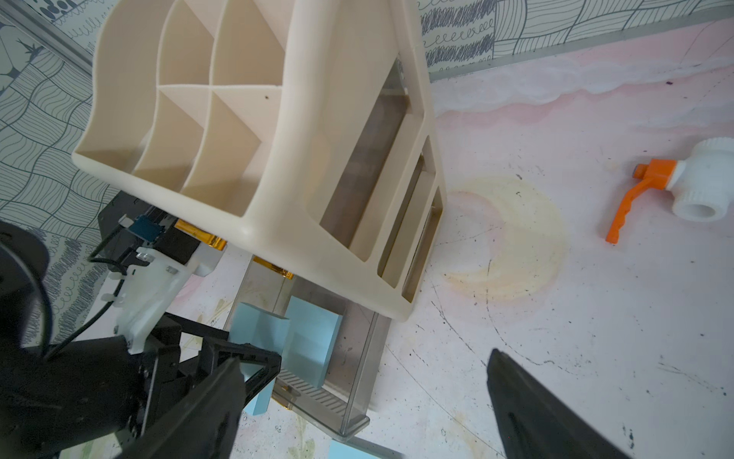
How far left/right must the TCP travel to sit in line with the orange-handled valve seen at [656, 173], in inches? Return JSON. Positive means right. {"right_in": 11.2}
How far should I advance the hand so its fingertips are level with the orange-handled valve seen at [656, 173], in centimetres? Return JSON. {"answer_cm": 18.5}
